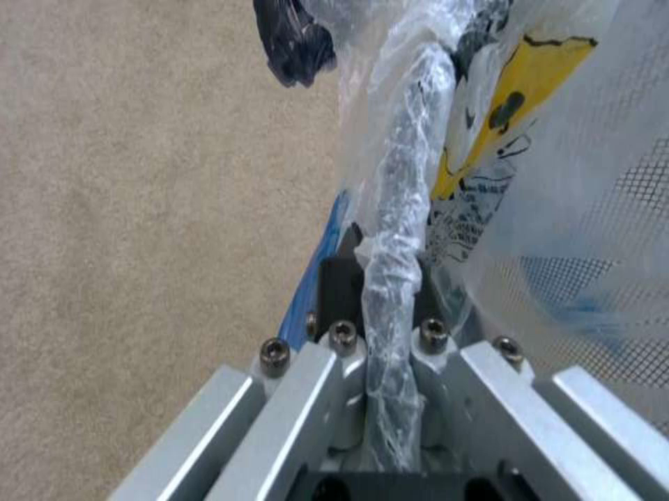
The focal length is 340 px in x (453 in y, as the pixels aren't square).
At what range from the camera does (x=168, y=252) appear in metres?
0.452

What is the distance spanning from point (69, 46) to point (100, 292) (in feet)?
1.109

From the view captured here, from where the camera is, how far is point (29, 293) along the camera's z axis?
41.4cm

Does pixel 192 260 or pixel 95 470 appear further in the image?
pixel 192 260

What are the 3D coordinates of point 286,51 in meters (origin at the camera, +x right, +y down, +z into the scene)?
(-0.025, -0.082, 0.182)

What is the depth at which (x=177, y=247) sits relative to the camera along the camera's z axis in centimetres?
45.6

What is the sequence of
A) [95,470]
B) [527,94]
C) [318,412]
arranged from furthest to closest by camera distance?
1. [95,470]
2. [527,94]
3. [318,412]

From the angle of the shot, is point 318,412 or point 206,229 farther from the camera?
point 206,229

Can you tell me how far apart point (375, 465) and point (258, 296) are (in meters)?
0.374

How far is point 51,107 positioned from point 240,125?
27.8 cm

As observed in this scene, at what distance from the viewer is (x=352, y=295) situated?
0.366ft

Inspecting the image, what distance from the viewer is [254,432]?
6.9 cm

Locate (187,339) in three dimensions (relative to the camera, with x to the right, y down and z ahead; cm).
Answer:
(-18.1, 8.1, 42.1)

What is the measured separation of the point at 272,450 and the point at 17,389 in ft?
1.560

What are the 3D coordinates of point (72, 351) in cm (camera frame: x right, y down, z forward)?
(-31.1, 8.9, 39.9)

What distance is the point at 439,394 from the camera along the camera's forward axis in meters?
0.093

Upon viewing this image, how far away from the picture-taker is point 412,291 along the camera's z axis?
3.83 inches

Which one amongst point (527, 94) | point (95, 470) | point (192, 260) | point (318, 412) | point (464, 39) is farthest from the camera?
point (192, 260)

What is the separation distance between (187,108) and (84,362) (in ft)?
1.010

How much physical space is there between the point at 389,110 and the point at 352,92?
0.032m

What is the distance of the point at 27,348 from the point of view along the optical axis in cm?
39.4

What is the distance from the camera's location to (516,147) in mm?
184

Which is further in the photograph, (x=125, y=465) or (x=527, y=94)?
(x=125, y=465)
